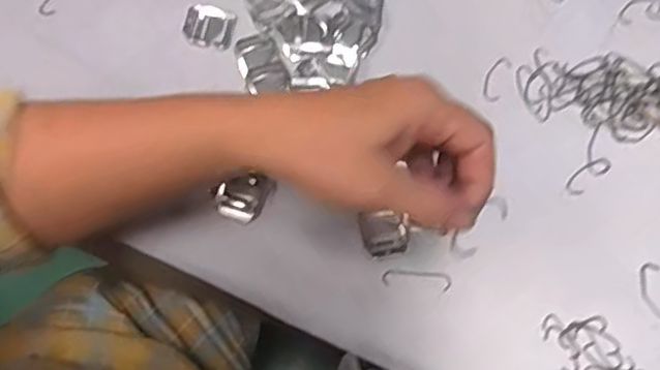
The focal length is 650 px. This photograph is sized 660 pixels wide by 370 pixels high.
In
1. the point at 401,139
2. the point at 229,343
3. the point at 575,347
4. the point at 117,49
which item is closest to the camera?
the point at 401,139

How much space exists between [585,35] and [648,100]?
2.60 inches

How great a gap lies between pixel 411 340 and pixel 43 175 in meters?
0.244

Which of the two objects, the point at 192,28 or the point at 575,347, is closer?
the point at 575,347

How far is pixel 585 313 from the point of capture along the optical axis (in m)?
0.421

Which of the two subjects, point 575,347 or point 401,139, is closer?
point 401,139

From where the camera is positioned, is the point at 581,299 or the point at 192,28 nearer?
the point at 581,299

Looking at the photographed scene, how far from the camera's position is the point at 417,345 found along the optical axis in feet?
1.375

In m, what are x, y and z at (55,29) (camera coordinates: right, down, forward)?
(-0.201, -0.114, 0.473)

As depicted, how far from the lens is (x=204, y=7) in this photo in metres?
0.475

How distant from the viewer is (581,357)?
0.413 meters

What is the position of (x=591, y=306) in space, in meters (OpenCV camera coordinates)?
(0.170, 0.079, 0.423)

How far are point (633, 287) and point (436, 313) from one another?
13.4cm

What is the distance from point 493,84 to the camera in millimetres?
468

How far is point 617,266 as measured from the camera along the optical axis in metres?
0.433

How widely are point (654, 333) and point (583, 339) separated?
4.8 centimetres

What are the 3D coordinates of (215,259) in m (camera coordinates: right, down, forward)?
(-0.075, 0.049, 0.426)

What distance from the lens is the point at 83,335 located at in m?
0.439

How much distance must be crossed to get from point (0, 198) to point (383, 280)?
23.2cm

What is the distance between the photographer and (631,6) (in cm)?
49.4

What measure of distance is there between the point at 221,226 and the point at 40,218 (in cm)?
13.9

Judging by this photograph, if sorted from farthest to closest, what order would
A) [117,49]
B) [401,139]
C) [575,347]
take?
[117,49] > [575,347] > [401,139]

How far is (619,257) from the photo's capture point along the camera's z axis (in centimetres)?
43.5
